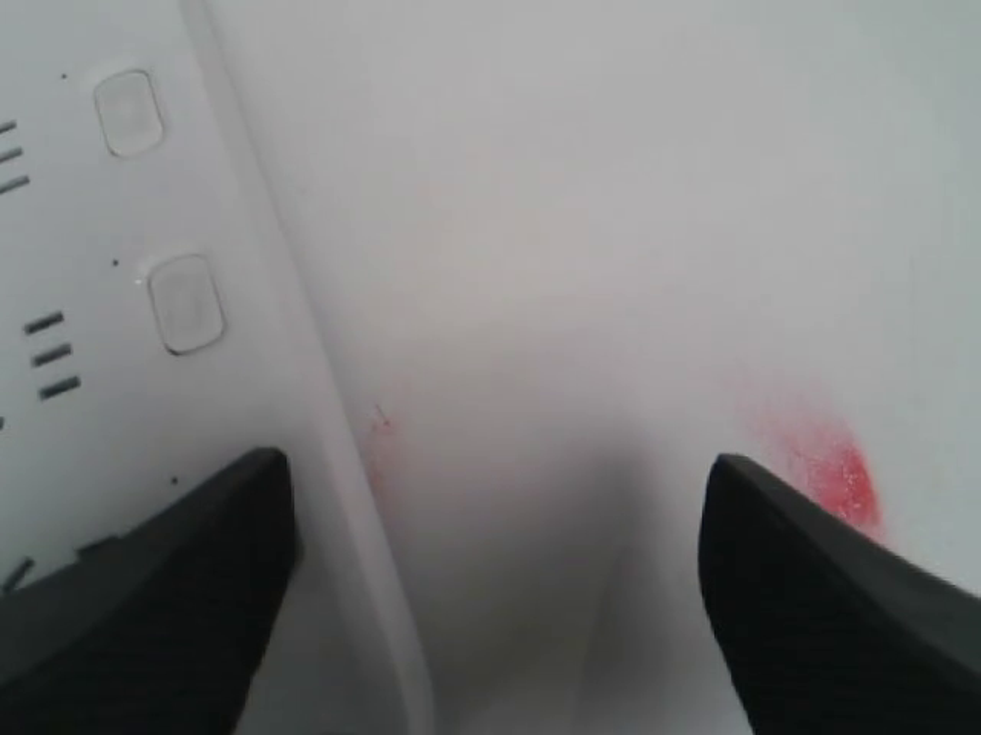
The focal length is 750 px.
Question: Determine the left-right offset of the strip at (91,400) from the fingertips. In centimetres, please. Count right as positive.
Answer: -6.7

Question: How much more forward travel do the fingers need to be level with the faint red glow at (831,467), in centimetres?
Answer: 2.4

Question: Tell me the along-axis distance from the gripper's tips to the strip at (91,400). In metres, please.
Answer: 0.015

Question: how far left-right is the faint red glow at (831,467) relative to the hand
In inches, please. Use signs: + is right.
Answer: +2.5

